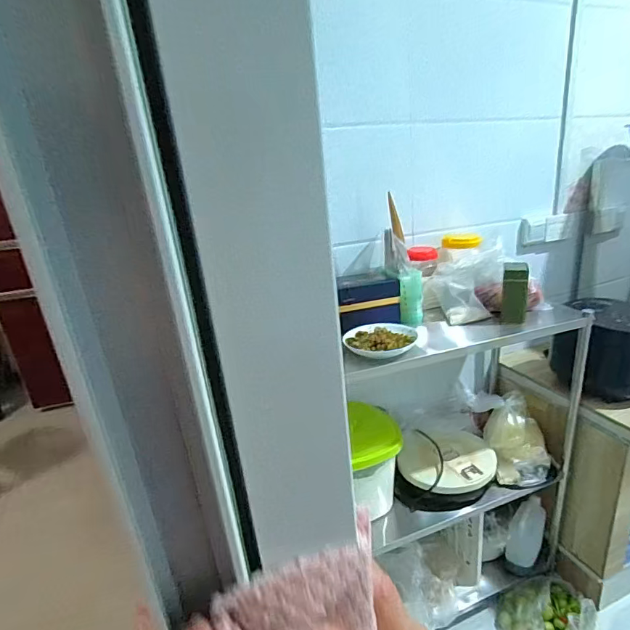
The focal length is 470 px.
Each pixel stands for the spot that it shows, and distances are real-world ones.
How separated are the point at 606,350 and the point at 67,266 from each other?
1348mm

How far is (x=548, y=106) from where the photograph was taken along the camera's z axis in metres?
1.41

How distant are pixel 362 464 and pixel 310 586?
1.09 meters

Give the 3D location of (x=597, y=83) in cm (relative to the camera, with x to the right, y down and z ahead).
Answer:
(105.8, -85.6, 173.1)

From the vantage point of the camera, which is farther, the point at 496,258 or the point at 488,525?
the point at 488,525

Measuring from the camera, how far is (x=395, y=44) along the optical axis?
4.102 ft

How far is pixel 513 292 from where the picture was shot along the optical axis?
44.96 inches

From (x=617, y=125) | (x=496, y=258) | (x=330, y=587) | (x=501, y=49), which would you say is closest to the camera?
(x=330, y=587)

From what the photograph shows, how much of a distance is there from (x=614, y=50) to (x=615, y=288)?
85.8 cm

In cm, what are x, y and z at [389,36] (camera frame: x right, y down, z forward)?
(19.6, -69.5, 124.9)

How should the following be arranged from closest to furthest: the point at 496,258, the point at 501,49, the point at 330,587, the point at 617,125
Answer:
the point at 330,587 < the point at 496,258 < the point at 501,49 < the point at 617,125

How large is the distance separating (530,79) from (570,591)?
1.58m

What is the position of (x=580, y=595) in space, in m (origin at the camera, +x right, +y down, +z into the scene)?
(0.832, 0.884, 1.304)

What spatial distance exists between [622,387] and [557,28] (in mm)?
1026

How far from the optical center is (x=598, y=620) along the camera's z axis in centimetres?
124.7

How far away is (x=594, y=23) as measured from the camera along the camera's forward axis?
1700mm

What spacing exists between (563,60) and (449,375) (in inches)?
39.10

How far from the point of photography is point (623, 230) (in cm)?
162.8

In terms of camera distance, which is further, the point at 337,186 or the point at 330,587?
the point at 337,186

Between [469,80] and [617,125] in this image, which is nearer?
[469,80]

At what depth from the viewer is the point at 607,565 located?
126.8 cm

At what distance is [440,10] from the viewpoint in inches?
49.10

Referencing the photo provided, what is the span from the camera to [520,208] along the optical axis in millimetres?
1479
